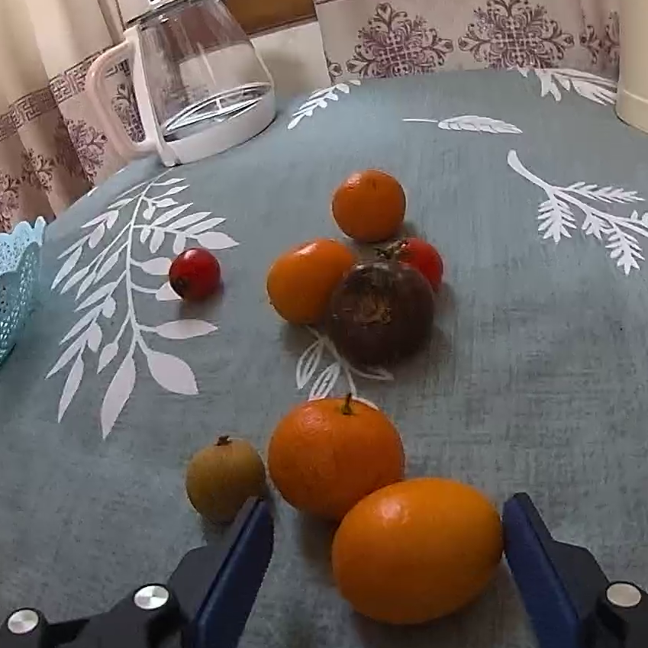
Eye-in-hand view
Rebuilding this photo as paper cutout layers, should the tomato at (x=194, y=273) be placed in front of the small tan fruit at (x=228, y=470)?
No.
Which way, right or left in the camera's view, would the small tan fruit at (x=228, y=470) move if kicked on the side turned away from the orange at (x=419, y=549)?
Right.
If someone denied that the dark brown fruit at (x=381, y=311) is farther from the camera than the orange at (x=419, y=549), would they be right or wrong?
Wrong.
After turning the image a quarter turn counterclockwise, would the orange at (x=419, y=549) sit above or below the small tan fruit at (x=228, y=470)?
Above.
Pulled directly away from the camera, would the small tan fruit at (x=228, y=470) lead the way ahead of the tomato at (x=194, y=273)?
No.
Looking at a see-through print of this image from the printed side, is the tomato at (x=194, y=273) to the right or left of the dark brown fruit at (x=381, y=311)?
Left.
